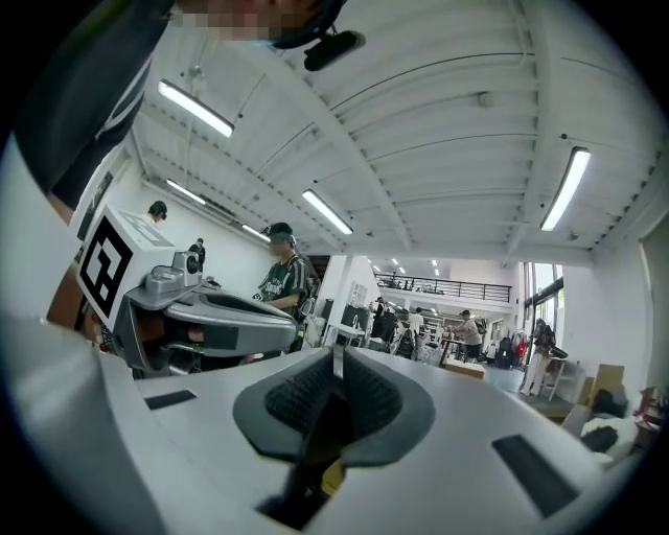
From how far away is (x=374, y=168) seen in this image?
2116mm

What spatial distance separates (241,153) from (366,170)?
2.273 m

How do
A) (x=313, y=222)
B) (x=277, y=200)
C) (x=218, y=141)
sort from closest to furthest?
(x=218, y=141)
(x=277, y=200)
(x=313, y=222)

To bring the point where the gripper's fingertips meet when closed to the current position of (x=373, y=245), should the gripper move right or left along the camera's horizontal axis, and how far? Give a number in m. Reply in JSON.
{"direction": "right", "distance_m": 1.071}

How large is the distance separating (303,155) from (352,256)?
3104 millimetres

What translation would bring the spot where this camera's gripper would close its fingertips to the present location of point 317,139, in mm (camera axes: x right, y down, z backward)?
(-250, -1813, -1733)

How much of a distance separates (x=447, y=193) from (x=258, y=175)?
138.35 inches

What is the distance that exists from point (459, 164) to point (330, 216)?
7.327 ft

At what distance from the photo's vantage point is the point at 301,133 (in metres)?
1.774

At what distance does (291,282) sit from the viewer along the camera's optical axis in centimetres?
139.6

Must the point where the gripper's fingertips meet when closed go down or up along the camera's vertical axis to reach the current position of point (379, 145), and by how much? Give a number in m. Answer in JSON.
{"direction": "up", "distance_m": 1.624}

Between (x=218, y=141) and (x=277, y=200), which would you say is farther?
(x=277, y=200)

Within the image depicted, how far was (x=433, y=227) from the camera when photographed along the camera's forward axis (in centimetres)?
295.4

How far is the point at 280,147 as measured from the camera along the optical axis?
6.829ft

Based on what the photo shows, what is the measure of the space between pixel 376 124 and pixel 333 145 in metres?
0.660

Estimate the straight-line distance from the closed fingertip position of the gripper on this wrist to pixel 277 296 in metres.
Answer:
1.431

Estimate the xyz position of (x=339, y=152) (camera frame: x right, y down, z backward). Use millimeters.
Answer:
(48, -1634, -1970)

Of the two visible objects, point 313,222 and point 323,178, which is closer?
point 323,178

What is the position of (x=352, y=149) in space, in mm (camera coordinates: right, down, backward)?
(220, -1515, -1778)

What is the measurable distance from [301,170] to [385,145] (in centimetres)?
147.7

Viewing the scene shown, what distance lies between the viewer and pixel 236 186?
3.277m

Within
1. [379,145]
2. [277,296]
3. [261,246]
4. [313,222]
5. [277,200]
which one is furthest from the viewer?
[261,246]

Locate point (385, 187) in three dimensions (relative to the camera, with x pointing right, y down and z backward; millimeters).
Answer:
(823, -1315, -2415)

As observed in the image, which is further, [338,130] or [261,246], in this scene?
[261,246]

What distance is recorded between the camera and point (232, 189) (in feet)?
11.194

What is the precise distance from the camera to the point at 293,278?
139.5 centimetres

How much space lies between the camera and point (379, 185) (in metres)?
2.280
